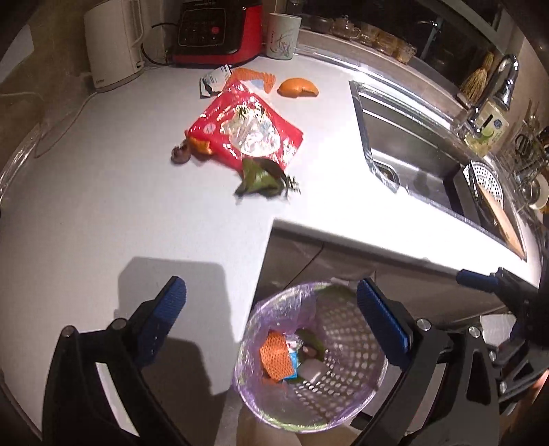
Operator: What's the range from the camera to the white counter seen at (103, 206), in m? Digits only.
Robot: 0.187
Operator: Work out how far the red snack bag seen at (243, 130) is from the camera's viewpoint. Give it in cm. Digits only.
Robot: 22.6
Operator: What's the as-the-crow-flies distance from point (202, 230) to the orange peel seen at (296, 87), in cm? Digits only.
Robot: 30.1
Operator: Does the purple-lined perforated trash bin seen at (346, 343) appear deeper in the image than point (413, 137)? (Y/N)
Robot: N
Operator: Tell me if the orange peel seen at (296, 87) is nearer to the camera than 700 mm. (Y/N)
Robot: Y
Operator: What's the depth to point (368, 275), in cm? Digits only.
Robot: 31.0
